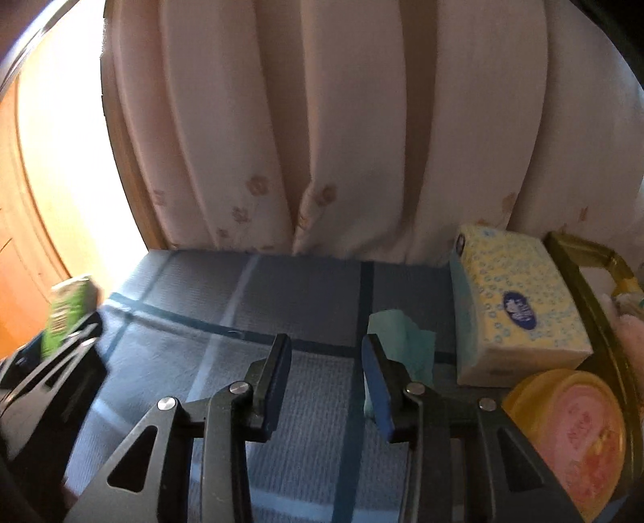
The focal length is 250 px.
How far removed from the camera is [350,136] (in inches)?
5.50

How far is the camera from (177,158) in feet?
0.546

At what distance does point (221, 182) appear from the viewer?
18.4cm

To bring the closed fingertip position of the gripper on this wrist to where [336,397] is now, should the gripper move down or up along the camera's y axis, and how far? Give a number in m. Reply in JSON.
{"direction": "down", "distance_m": 0.034}

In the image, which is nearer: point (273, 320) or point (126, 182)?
point (273, 320)

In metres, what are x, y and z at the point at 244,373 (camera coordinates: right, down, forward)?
(-0.053, 0.062, 0.148)

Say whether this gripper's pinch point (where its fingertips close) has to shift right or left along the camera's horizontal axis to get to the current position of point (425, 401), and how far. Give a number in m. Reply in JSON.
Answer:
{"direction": "right", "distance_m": 0.031}

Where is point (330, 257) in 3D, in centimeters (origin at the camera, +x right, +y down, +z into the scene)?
(0.5, -1.9, 22.8)

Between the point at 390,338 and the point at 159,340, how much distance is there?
0.175 m

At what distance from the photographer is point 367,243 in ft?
0.726

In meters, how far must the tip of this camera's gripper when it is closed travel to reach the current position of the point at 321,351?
0.032

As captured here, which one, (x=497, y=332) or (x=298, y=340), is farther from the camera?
(x=298, y=340)

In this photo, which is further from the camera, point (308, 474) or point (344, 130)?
point (344, 130)

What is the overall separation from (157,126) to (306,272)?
18.7 centimetres

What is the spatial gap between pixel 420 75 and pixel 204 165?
17.6 centimetres

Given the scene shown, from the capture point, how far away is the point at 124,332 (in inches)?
6.56

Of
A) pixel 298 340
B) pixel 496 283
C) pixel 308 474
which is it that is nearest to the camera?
pixel 308 474

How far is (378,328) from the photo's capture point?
14.8 centimetres

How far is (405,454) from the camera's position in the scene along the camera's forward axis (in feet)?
0.340

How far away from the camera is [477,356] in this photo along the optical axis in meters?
0.110

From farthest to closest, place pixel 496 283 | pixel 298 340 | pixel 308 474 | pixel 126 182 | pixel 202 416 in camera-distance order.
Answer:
pixel 126 182 → pixel 298 340 → pixel 496 283 → pixel 308 474 → pixel 202 416

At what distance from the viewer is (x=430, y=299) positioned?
186 millimetres

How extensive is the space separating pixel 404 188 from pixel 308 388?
0.160 meters

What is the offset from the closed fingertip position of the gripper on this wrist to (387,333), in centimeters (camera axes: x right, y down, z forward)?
(3.7, -0.3, 1.4)

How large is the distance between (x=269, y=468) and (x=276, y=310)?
11.5cm

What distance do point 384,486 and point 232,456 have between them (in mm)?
96

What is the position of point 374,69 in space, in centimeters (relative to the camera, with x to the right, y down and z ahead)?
(3.0, -12.5, 10.7)
